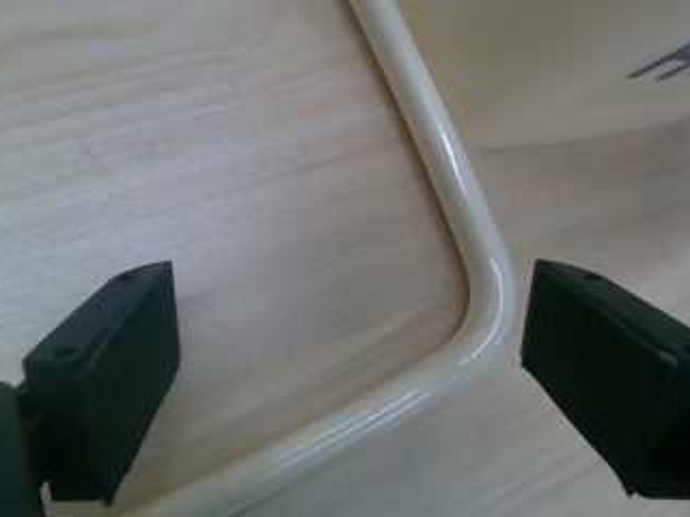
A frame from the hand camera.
From the camera's viewpoint, the closer of pixel <376, 328> and pixel <637, 175> is pixel <376, 328>.
Pixel <645, 82> and the handle at pixel <451, 216> are 62 mm apart.
The estimated depth of the handle at pixel <451, 216> from the camera is 139 mm.
Pixel <313, 285> sits 124 mm from the camera.
The camera is separated from pixel <244, 261> by 119 mm.
Checking pixel <628, 132> against pixel <645, 82>, the farther from the camera turns out to be pixel <628, 132>.
